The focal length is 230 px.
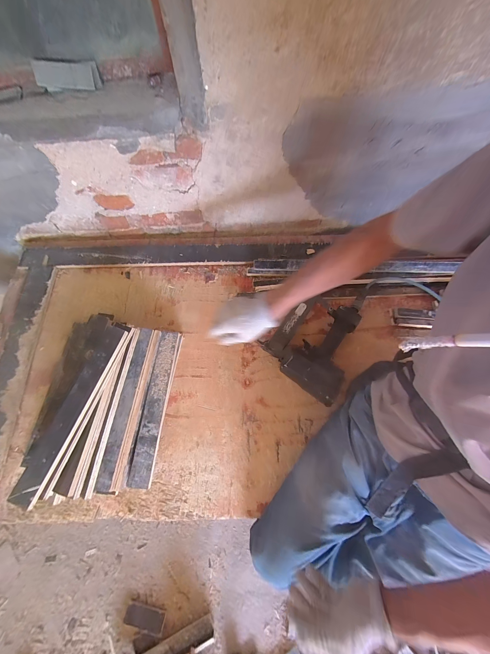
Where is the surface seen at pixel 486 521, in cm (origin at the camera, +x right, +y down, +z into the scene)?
(34.6, 27.9, 33.1)

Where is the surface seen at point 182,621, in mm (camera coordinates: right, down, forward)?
(-257, 1205, 926)

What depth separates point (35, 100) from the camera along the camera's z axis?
480 millimetres

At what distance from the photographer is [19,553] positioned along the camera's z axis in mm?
976

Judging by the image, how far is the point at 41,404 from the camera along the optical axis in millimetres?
594

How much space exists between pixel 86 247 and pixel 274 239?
0.619 metres

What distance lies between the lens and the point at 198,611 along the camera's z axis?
94.4cm

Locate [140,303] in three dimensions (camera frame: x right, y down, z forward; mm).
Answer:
(-320, -70, 709)

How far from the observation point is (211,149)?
1.813 ft

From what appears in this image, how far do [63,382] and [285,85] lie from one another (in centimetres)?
81.0

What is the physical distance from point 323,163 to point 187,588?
1.648 meters

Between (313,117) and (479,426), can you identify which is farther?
(313,117)

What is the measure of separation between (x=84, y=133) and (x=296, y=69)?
1.485 ft

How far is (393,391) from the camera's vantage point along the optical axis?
1.450 feet

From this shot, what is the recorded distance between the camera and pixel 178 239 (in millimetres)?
779

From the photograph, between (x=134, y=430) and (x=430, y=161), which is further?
(x=430, y=161)

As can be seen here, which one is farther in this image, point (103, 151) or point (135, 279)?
point (135, 279)

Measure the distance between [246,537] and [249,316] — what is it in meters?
1.140

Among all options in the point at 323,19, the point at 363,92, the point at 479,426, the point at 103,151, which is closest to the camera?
the point at 479,426

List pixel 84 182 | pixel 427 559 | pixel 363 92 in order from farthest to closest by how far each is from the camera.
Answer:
pixel 84 182 > pixel 363 92 > pixel 427 559

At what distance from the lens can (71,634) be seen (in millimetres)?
910

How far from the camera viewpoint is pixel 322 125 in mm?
535

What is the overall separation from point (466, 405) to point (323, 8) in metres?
0.576
